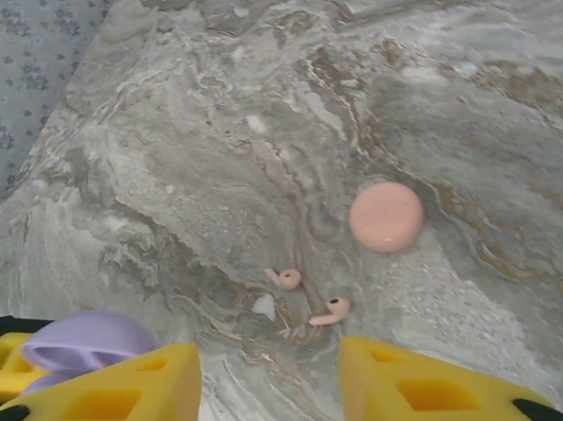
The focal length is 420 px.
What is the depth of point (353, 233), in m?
0.290
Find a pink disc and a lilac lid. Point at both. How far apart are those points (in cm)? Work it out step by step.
Pink disc: pixel (386, 216), depth ≈ 27.4 cm
Lilac lid: pixel (87, 341), depth ≈ 12.7 cm
Offset in the image plane ≈ 13.9 cm
Depth offset = 27.4 - 12.7 = 14.7 cm
Straight-line distance = √(offset in the image plane² + depth offset²) = √(13.9² + 14.7²) = 20.2 cm
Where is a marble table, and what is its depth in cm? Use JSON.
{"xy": [475, 106], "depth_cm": 29.4}
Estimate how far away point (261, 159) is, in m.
0.383
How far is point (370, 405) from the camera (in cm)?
6.8
